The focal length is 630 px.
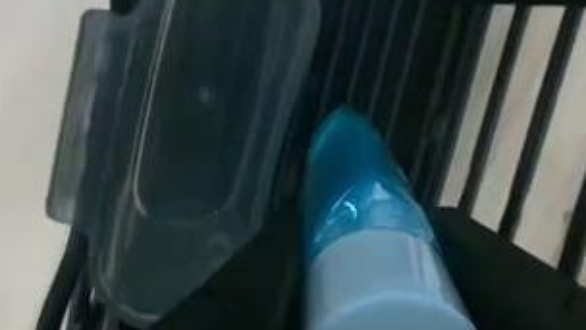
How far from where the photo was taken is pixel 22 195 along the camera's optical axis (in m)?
0.193

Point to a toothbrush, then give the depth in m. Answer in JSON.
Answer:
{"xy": [372, 284], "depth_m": 0.073}

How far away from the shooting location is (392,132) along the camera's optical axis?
0.174m

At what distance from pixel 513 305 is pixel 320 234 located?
3.0cm

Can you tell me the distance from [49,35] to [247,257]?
126 millimetres

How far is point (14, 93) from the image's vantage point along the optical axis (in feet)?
0.606

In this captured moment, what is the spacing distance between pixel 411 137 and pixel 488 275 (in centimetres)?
9.9

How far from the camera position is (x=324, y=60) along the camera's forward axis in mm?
169

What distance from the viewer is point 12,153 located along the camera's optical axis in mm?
190

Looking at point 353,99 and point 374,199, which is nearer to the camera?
point 374,199

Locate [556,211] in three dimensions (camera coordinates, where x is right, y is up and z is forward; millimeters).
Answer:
(81, -14, 191)

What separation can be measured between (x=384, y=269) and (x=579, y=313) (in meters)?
0.022

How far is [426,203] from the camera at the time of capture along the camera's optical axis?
0.184m

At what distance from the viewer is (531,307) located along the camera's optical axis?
70mm

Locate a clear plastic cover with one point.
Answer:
(184, 120)

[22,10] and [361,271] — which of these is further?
[22,10]

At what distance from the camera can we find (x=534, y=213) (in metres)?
0.191

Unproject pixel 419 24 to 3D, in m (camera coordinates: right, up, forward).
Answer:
(0.034, 0.038, 0.167)
